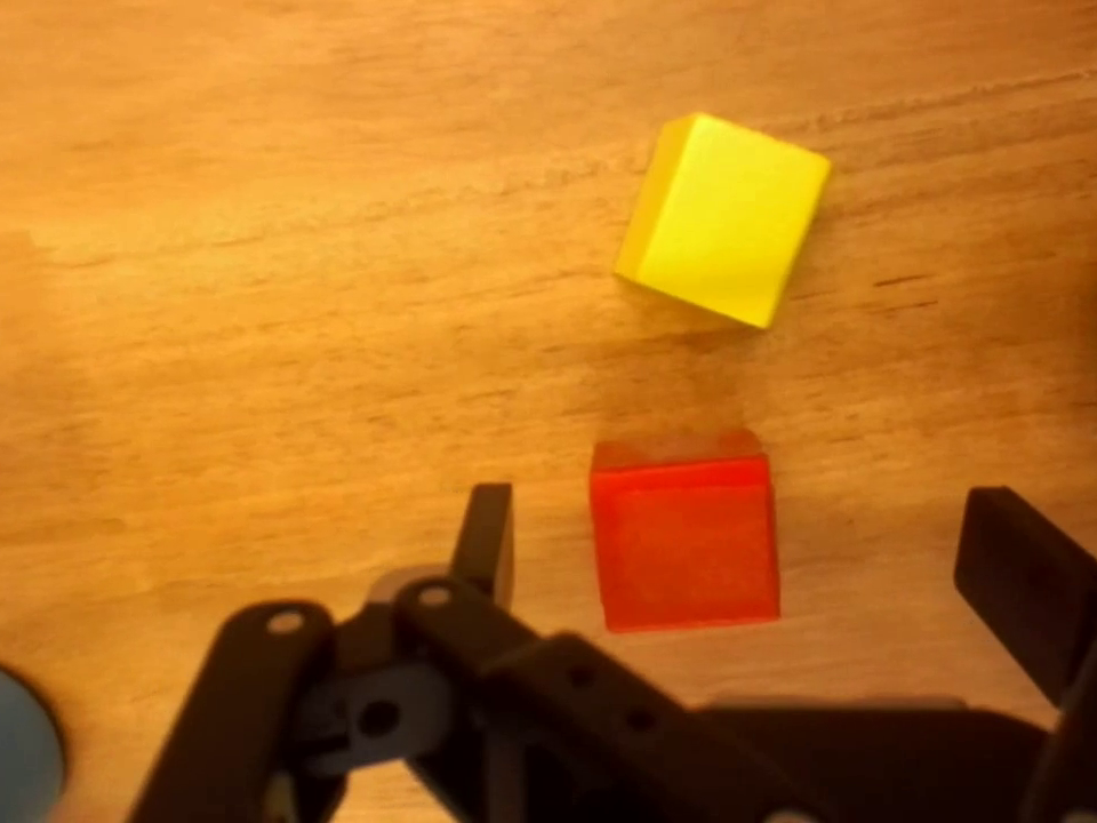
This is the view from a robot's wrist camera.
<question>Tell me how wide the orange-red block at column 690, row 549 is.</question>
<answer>1.4 in</answer>
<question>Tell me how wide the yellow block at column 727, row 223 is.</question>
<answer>1.4 in</answer>
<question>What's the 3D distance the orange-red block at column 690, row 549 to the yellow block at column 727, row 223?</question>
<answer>2.6 in</answer>
